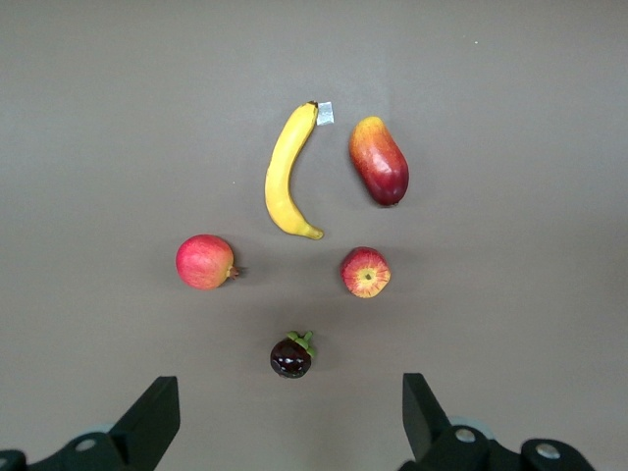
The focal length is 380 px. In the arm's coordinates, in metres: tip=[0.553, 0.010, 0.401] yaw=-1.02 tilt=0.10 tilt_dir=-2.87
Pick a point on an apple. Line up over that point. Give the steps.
Apple: at (365, 273)
Where the gripper would land: (317, 233)
Gap right in the image: about 0.065 m
Gap up in the image: about -0.047 m
Image right, in the arm's axes = (cos(yaw), sin(yaw)) = (cos(-1.02), sin(-1.02)) = (0.523, -0.852)
Image up, in the arm's axes = (-sin(yaw), cos(yaw)) = (0.852, 0.523)
Move = gap right * image right + gap up * image up = 0.065 * (0.523, -0.852) + (-0.047) * (0.852, 0.523) = (-0.006, -0.080) m
Target = tip + move = (0.553, 0.010) + (-0.006, -0.080) = (0.547, -0.070) m
Length of the move = sqrt((-0.006)^2 + (-0.080)^2) = 0.080 m
Lined up already (within 0.02 m)? 0.080 >= 0.02, so no
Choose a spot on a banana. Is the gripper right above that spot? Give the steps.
Banana: at (284, 178)
Where the gripper would land: (317, 233)
Gap right in the image: about -0.043 m
Gap up in the image: about 0.081 m
Image right, in the arm's axes = (cos(yaw), sin(yaw)) = (cos(-1.02), sin(-1.02)) = (0.523, -0.852)
Image up, in the arm's axes = (-sin(yaw), cos(yaw)) = (0.852, 0.523)
Move = gap right * image right + gap up * image up = -0.043 * (0.523, -0.852) + 0.081 * (0.852, 0.523) = (0.047, 0.079) m
Target = tip + move = (0.553, 0.010) + (0.047, 0.079) = (0.600, 0.089) m
Length of the move = sqrt(0.047^2 + 0.079^2) = 0.092 m
Lined up (within 0.02 m)? 0.092 >= 0.02, so no
